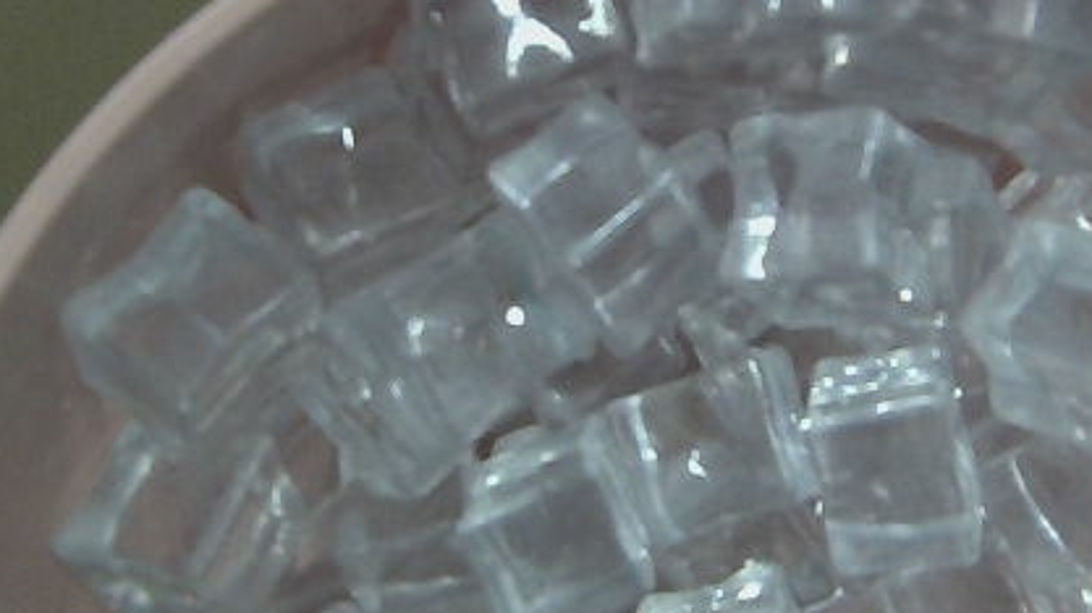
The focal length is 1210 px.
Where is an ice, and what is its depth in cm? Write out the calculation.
Pixel: (883, 433)
Opposite edges: (871, 357), (913, 568)
Size in the image = sqrt((913 - 871)^2 + (568 - 357)^2) = 215 px
Physical size ≈ 3.1 cm
Distance from the camera = focal length * physical size / size in the image = 1210 * 3.1 / 215 = 17.4 cm
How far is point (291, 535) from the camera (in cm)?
16.6
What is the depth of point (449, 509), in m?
0.17
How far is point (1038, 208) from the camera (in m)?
0.16
